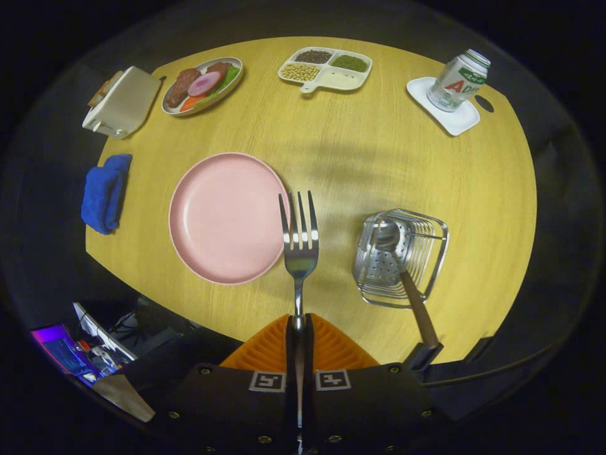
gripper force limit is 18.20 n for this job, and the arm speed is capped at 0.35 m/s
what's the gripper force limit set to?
the gripper force limit is 18.20 n.
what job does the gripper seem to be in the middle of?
it looks like it's moving a fork, maybe to set it by the plate or put it in the basket.
Let me know the depth of the pink plate at pixel (220,218). [cm]
29.5 cm
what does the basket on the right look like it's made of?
it looks like metal wire.
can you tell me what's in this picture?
a gripper holds a fork over a light wooden table that has a pink plate, a wire basket with a utensil in it, a can on a white dish, a toaster, a blue cloth and some dishes of food.
